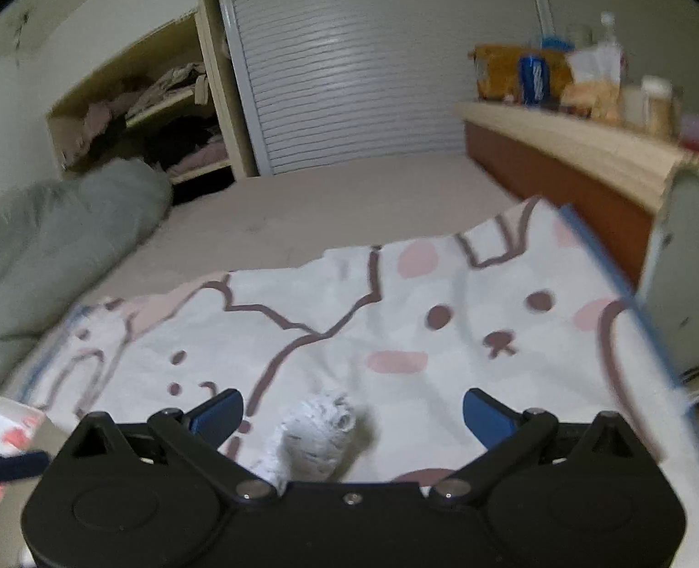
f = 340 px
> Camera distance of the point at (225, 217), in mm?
724 millimetres
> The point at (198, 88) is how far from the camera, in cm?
79.1 centimetres
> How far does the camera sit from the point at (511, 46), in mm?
538 millimetres
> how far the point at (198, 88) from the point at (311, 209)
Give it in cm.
58.5 centimetres
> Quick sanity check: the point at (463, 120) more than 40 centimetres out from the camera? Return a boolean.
True
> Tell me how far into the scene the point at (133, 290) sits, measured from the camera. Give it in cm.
52.1 centimetres
